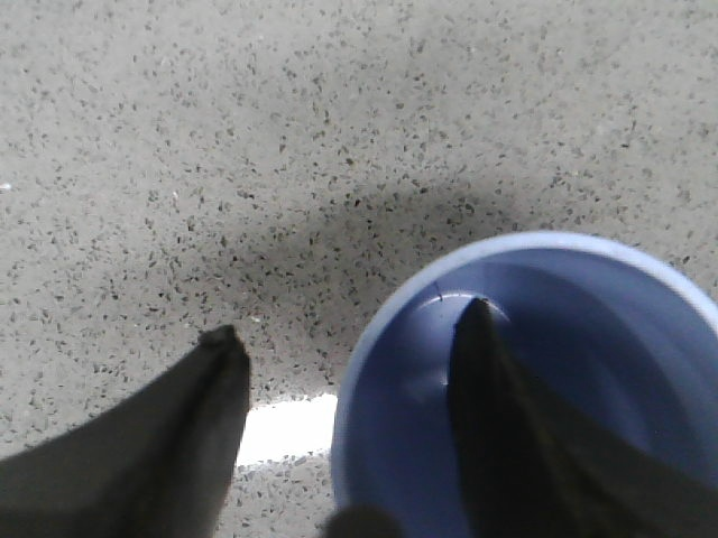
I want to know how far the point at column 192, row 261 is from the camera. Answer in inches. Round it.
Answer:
8 in
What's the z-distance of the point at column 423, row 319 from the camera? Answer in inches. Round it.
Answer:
8 in
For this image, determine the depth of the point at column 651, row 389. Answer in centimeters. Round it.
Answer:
13 cm
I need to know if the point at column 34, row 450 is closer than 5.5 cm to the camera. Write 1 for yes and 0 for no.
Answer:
0
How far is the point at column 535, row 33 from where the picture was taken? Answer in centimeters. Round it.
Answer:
21 cm
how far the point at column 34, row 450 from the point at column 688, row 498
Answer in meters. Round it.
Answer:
0.08 m
